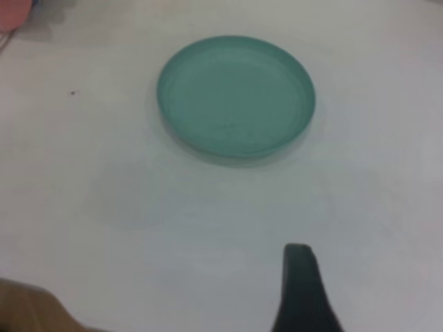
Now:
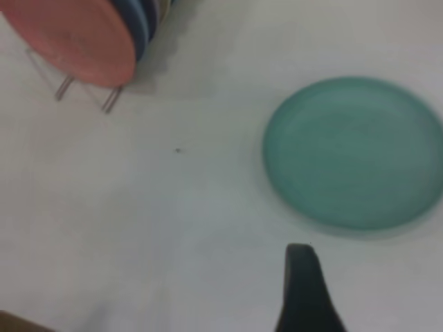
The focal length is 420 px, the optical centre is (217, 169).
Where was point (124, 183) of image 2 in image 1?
[14, 120]
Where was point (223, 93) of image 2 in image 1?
[120, 45]
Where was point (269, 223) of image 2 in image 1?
[163, 155]
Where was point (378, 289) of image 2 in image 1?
[255, 204]
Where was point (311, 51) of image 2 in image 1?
[201, 18]
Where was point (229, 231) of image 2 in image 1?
[124, 162]
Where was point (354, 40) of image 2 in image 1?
[237, 13]
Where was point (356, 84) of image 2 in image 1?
[239, 45]
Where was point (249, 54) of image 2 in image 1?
[145, 16]
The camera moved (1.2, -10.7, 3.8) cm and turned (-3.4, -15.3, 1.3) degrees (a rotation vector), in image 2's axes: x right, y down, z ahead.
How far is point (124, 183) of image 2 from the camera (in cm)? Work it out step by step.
In image 1: (14, 120)
Lens distortion: small
Corrected for the turn = (14, 120) rotated by (3.4, 15.3, -1.3) degrees = (137, 103)
Parallax in y = 103 - 183 = -80 px
Pixels from centre = 103 - 169 = -66 px
Depth = (focal length * move down - pixels from centre * move ahead) / parallax = (420 * (-10.7) - (-66) * 3.8) / (-80) = (-4494 - (-250.8)) / (-80) = -4243.2 / (-80) = 53.0 cm
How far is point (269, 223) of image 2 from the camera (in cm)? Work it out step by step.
In image 1: (163, 155)
Lens distortion: small
Corrected for the turn = (163, 155) rotated by (3.4, 15.3, -1.3) degrees = (275, 130)
Parallax in y = 130 - 223 = -93 px
Pixels from centre = 130 - 169 = -39 px
Depth = (focal length * move down - pixels from centre * move ahead) / parallax = (420 * (-10.7) - (-39) * 3.8) / (-93) = (-4494 - (-148.2)) / (-93) = -4345.8 / (-93) = 46.7 cm
